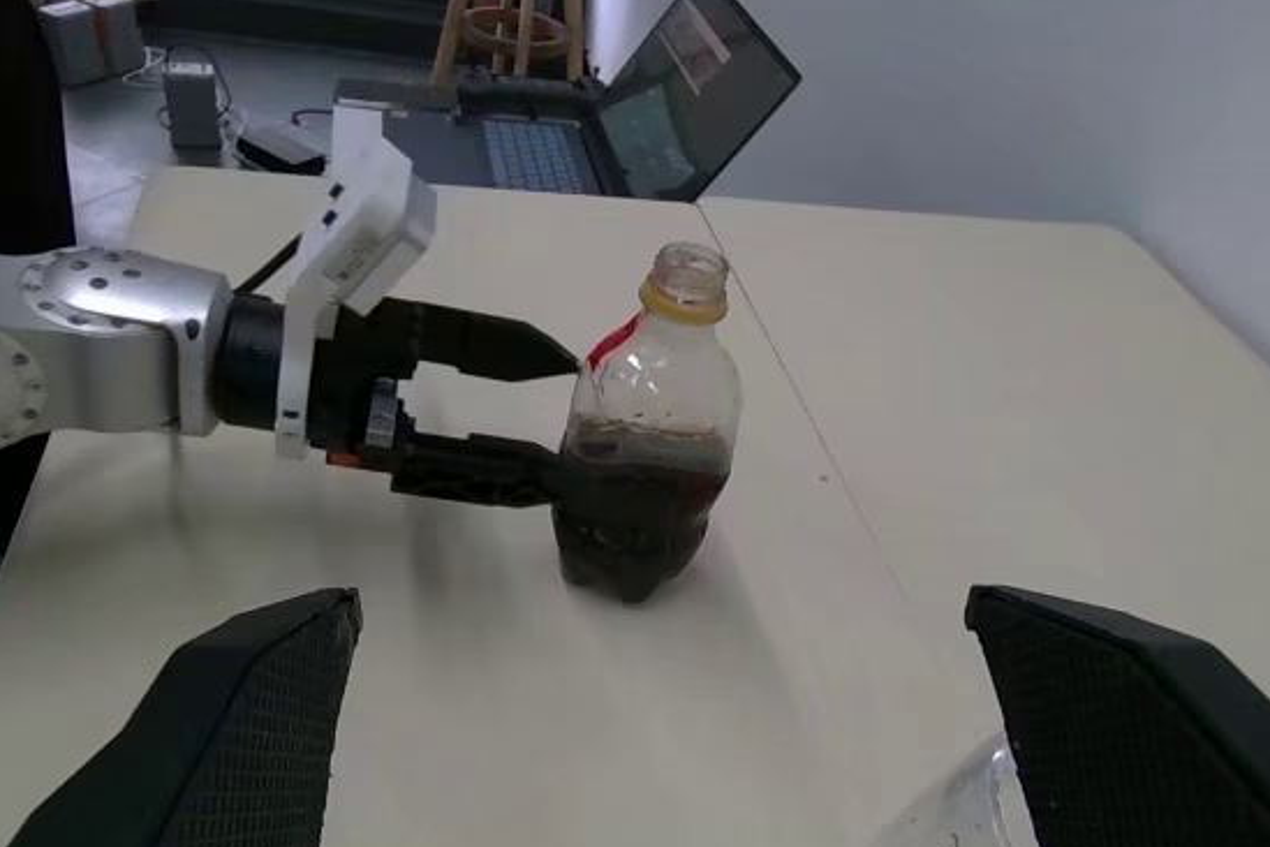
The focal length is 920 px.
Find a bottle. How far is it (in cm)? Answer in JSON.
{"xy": [655, 410], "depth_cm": 33.9}
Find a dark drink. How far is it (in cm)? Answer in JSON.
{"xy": [644, 487], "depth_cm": 35.4}
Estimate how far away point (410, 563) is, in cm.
39.7
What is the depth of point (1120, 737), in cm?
7.7
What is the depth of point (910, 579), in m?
0.44
